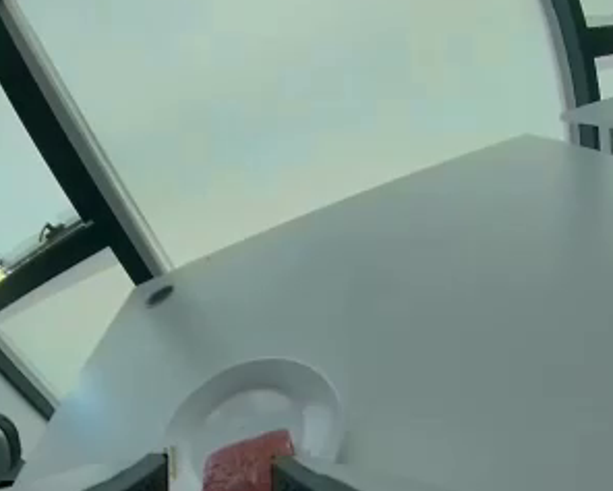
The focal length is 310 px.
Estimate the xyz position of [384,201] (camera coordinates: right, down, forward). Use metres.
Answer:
(0.130, -0.073, 0.545)

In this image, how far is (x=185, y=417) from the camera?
231 millimetres

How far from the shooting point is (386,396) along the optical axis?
21.6cm

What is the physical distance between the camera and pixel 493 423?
17.3cm

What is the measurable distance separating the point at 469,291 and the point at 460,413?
13.1 centimetres

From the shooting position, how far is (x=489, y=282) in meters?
0.290

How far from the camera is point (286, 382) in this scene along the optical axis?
0.802 feet

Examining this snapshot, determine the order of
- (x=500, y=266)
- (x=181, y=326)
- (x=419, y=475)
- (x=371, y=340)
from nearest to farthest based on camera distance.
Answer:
(x=419, y=475) < (x=371, y=340) < (x=500, y=266) < (x=181, y=326)

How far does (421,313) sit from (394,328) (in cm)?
2.9

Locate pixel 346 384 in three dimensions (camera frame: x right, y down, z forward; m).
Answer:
(0.035, 0.107, 0.236)

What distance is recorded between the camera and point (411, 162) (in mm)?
1024

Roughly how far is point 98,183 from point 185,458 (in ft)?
2.743

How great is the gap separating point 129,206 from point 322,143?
2.013ft

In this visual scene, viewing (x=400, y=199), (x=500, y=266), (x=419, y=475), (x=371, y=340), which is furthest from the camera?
(x=400, y=199)

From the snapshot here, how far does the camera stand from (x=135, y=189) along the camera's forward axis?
87.5cm

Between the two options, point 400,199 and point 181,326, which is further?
point 400,199

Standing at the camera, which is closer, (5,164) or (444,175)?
(444,175)

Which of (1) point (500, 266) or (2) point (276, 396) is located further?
(1) point (500, 266)

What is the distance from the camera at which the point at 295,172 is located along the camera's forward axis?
0.965 meters

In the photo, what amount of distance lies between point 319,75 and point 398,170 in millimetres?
372

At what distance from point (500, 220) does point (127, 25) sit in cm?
98.2

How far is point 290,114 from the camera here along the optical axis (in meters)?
0.906

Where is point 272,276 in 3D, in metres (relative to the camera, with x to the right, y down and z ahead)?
(-0.047, 0.043, 0.438)
